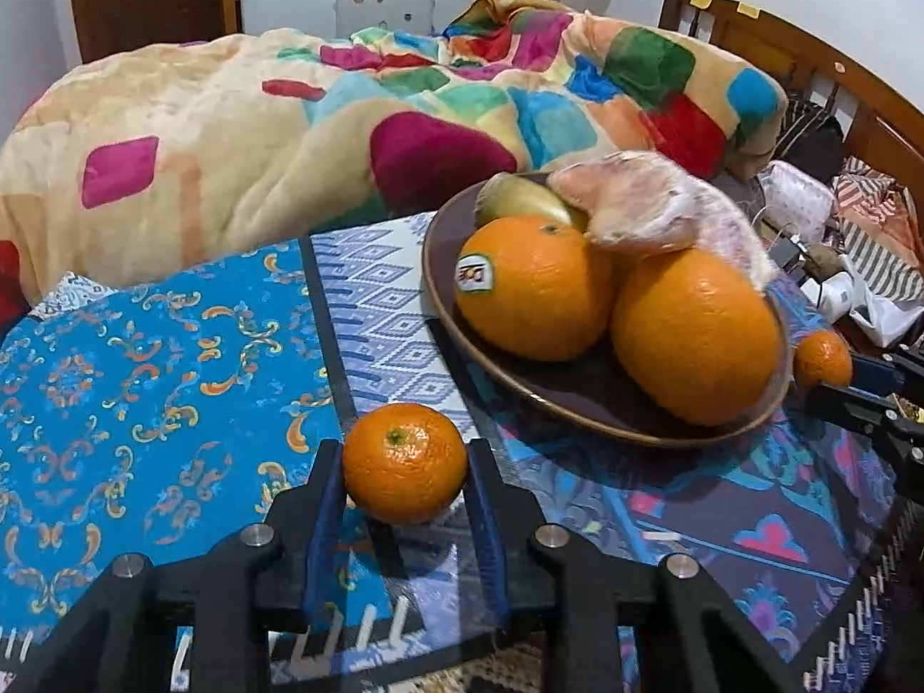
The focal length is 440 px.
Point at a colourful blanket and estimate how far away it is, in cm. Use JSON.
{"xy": [333, 131], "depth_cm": 36.5}
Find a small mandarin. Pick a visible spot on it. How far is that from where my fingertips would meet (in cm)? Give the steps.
Where the fingertips would meet: at (406, 456), depth ≈ 13.1 cm
Small mandarin: at (403, 462), depth ≈ 10.6 cm
Ahead = object depth − fingertip depth = 10.6 − 13.1 = -2.5 cm
Right of the fingertips ≈ -0.1 cm
Down from the fingertips ≈ -0.5 cm
Distance = √(ahead² + right² + down²) = √((-2.5)² + (-0.1)² + (-0.5)²) = 2.6 cm
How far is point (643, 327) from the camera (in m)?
0.12
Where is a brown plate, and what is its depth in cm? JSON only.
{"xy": [561, 392], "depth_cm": 15.0}
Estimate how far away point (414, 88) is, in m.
0.52
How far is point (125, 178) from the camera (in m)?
0.35
